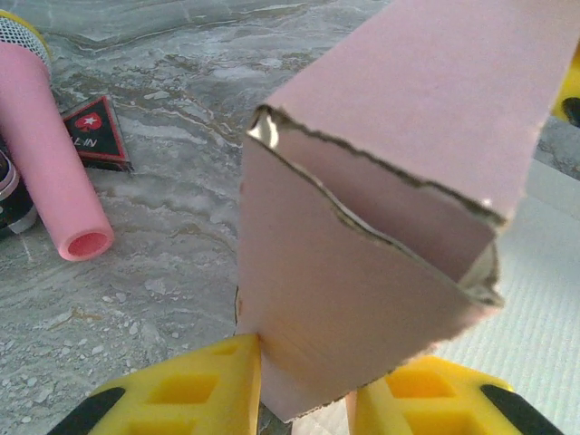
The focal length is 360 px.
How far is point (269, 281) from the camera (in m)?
0.07
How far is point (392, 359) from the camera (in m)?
0.06
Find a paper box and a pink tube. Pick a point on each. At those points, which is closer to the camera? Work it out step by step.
Paper box: pixel (362, 273), depth ≈ 4.8 cm
Pink tube: pixel (50, 154), depth ≈ 16.2 cm
Compare the depths: 4.8 < 16.2
Closer: paper box
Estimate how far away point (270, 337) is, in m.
0.09
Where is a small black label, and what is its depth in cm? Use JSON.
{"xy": [91, 131], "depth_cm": 20.8}
